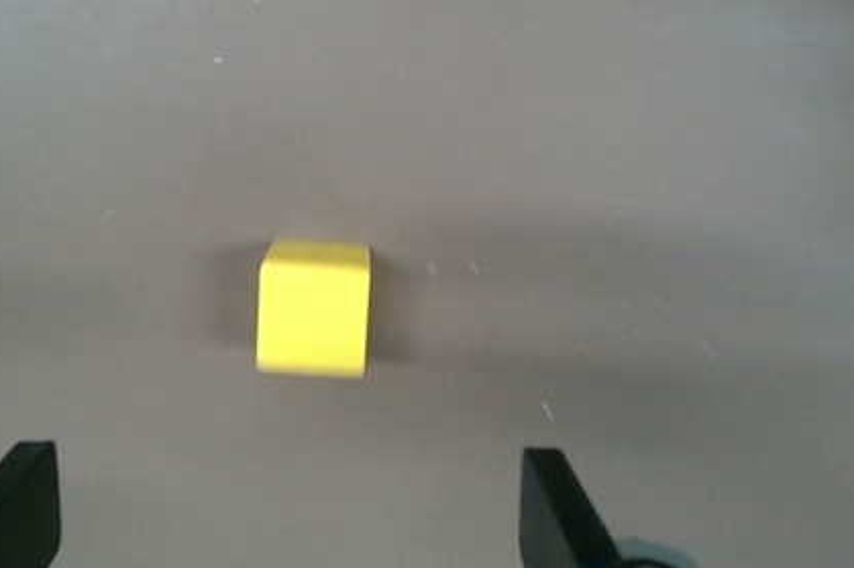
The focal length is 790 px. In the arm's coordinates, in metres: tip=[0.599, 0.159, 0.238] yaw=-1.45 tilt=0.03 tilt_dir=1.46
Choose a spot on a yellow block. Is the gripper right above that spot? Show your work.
Yellow block: pixel (314, 284)
Where the gripper would land: (332, 266)
Error right in the picture ≈ -0.008 m
Error up in the picture ≈ -0.007 m
Picture right, in the arm's axes = (cos(yaw), sin(yaw)) = (cos(-1.45), sin(-1.45)) = (0.121, -0.993)
Picture up, in the arm's axes = (-sin(yaw), cos(yaw)) = (0.993, 0.121)
Move = error right * picture right + error up * picture up = -0.008 * (0.121, -0.993) + (-0.007) * (0.993, 0.121) = (-0.008, 0.007) m
New position = tip + move = (0.599, 0.159) + (-0.008, 0.007) = (0.591, 0.166) m
Distance to move = sqrt((-0.008)^2 + 0.007^2) = 0.011 m
Lined up (within 0.02 m)? 0.011 < 0.02, so yes
